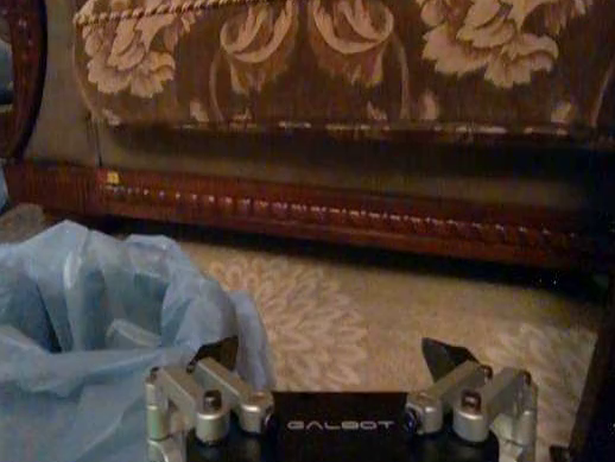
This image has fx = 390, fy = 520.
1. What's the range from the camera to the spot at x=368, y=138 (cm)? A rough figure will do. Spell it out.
Sixty-four centimetres
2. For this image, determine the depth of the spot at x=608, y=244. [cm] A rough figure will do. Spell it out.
Sixty-seven centimetres
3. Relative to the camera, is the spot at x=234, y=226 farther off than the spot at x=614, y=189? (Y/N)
Y
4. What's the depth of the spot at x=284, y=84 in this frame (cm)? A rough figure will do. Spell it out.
Sixty-four centimetres
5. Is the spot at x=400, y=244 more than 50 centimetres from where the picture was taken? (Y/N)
Y
